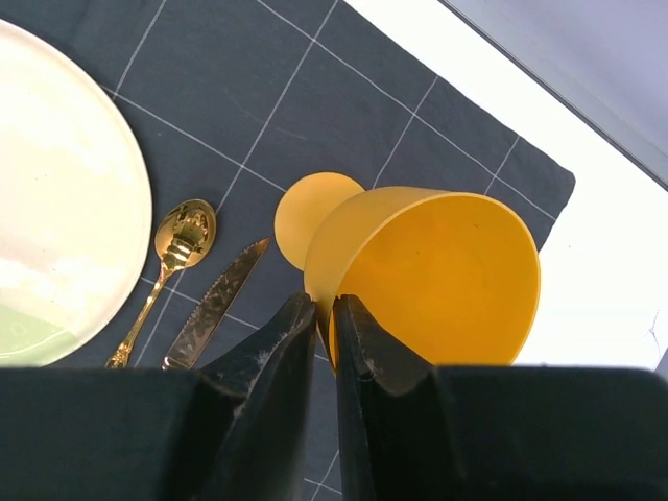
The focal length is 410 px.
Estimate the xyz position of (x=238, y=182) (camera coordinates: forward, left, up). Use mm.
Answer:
(276, 63, 44)

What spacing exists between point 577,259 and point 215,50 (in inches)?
13.56

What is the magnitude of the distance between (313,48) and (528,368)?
282mm

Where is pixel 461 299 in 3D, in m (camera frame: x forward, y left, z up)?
(0.181, -0.058, -0.023)

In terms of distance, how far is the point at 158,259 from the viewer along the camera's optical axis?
27.0cm

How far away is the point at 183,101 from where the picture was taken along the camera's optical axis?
258mm

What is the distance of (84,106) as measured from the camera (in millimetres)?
238

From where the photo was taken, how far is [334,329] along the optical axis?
12.6 centimetres

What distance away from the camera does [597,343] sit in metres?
0.394

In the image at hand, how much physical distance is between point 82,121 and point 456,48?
0.258 metres

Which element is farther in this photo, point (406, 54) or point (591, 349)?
point (591, 349)

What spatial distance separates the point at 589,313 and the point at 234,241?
1.095 ft

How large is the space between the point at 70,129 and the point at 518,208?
0.326 m

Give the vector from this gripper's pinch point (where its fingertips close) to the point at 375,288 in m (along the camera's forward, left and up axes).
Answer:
(0.058, -0.025, -0.002)

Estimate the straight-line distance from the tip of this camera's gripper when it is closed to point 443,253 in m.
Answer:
0.068

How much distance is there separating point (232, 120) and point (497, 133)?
203mm

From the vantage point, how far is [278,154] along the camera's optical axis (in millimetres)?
280

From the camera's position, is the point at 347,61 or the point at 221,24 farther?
the point at 347,61

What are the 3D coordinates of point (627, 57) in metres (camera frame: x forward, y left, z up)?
(0.307, -0.225, 0.144)

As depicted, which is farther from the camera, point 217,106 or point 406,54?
point 406,54

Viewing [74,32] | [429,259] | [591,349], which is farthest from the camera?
[591,349]

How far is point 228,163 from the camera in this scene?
0.891 feet

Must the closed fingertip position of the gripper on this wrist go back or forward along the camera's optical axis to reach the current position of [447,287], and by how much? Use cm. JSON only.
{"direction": "forward", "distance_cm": 3.7}

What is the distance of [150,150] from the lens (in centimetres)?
25.7

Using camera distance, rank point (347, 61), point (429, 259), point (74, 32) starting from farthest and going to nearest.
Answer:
point (347, 61) > point (74, 32) > point (429, 259)

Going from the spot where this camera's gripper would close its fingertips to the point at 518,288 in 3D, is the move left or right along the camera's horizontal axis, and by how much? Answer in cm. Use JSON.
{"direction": "right", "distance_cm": 7.6}

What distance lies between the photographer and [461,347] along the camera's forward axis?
17.4cm
